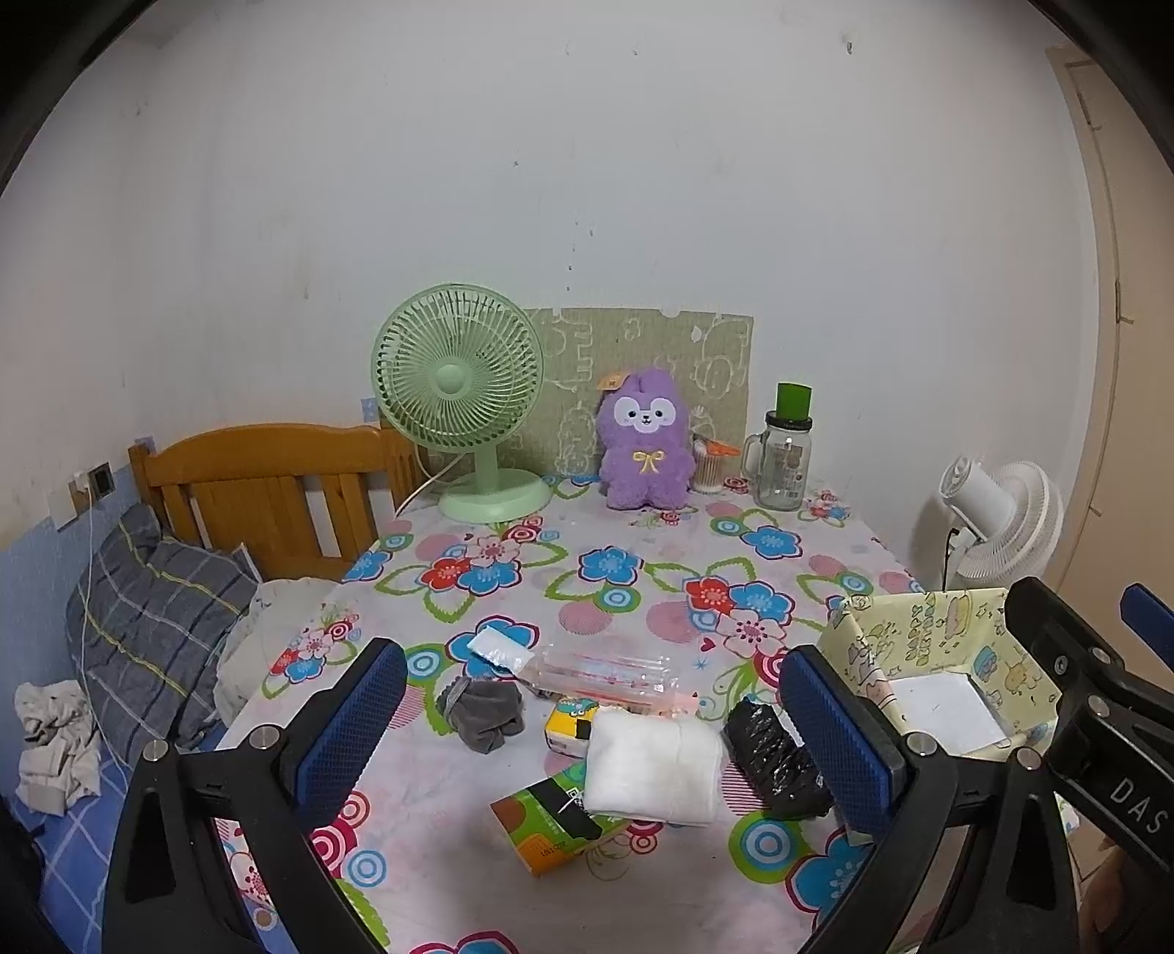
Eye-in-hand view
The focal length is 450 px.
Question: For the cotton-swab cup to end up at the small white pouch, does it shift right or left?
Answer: left

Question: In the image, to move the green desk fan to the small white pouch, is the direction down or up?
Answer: down

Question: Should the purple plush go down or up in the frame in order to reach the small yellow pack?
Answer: down

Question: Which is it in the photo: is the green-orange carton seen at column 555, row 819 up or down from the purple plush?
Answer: down

